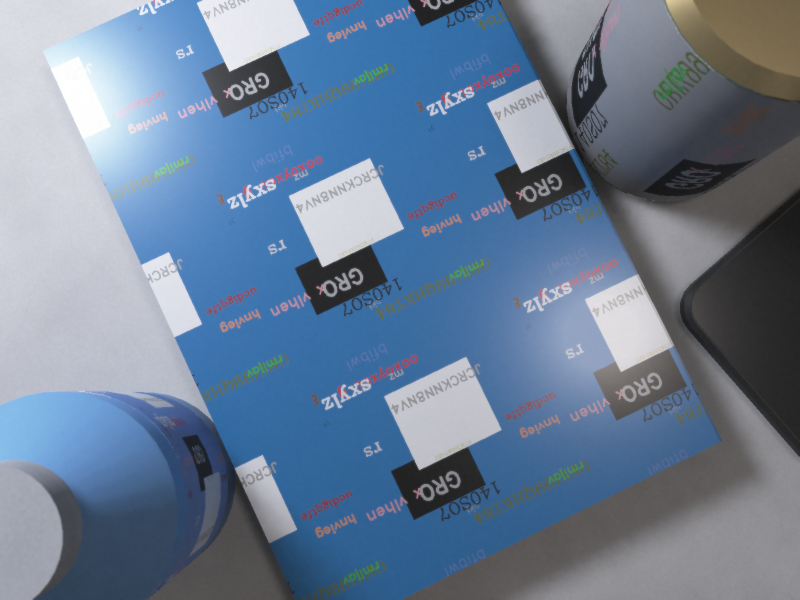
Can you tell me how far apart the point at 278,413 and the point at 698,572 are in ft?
0.482

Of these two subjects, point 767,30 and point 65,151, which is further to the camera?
point 65,151

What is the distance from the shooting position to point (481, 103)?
1.047ft

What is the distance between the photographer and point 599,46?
0.926ft

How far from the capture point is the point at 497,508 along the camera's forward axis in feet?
1.006

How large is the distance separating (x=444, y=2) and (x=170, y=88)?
0.093 m

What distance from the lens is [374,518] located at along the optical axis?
1.004 feet

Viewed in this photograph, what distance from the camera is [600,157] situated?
318mm

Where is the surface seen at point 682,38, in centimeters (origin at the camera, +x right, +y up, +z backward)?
(6.3, 5.8, -22.1)

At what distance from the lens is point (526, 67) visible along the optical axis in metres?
0.320

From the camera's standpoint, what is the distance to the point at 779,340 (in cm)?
32.4

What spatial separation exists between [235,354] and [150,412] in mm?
53

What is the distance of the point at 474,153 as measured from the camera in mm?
317

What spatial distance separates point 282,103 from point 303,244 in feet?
0.152

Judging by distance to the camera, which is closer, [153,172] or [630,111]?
[630,111]

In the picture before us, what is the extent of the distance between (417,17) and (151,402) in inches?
5.85

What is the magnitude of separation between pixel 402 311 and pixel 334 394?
3.4 centimetres

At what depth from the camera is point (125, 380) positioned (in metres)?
0.329

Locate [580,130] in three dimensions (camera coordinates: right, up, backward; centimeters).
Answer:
(5.9, 5.5, -32.1)

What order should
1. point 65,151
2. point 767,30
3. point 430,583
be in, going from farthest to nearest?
point 65,151 → point 430,583 → point 767,30

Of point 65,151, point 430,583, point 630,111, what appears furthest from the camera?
point 65,151

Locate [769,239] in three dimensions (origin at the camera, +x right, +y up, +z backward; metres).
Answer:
(0.122, 0.020, -0.327)
